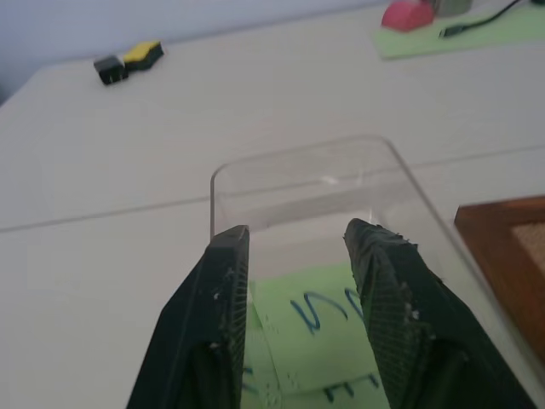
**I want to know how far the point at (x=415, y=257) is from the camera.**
72 mm

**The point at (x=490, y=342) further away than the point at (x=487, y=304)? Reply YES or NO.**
NO

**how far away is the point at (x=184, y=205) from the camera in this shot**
261 mm

